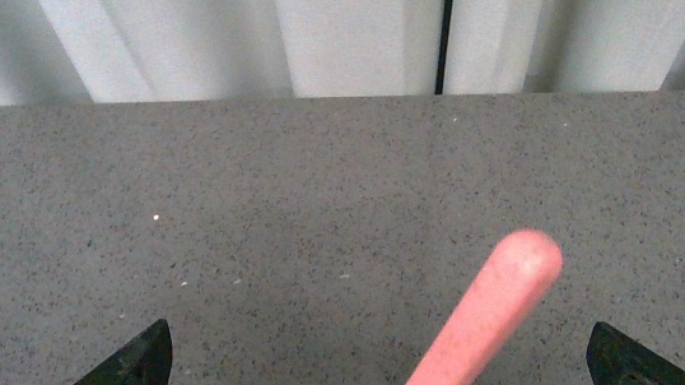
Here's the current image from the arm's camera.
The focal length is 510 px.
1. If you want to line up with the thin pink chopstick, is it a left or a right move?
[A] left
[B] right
[B] right
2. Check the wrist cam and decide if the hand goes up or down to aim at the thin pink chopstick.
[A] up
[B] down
[A] up
